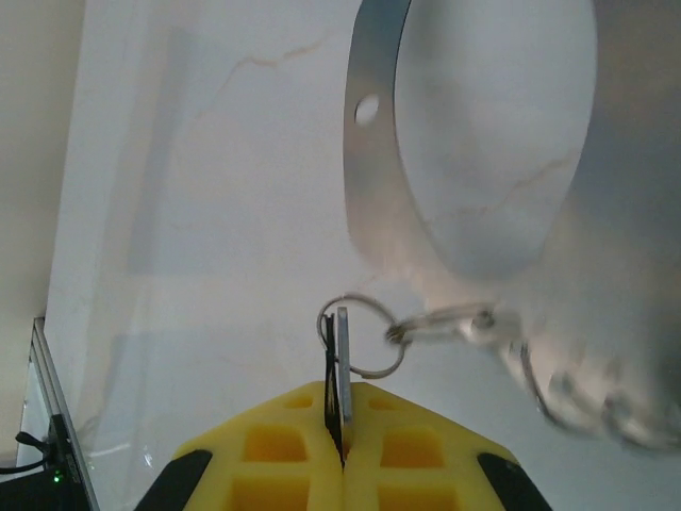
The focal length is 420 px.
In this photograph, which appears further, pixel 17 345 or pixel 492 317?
pixel 17 345

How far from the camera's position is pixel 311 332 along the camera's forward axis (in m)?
0.184

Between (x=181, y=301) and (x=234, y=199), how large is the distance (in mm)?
89

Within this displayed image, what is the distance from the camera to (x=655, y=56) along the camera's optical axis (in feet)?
0.325

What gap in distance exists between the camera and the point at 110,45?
0.417 m

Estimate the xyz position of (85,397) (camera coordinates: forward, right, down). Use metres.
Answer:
(0.438, -0.267, 0.150)

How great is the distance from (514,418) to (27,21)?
68.0 cm

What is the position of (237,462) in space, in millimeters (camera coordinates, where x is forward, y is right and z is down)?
(62, -15, 31)

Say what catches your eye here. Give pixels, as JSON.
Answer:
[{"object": "keyring", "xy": [397, 334]}, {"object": "small ring", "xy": [367, 375]}]

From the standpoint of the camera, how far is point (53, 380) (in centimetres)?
54.6

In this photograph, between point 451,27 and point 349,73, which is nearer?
point 451,27

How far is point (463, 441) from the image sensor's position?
67 mm

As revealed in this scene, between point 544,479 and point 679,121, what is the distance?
96 millimetres

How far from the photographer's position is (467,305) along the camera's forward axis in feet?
0.432

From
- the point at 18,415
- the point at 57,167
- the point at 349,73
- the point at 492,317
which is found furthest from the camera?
the point at 18,415

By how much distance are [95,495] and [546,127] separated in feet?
1.616

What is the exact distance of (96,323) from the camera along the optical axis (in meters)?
0.418

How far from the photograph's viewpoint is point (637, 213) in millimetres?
100
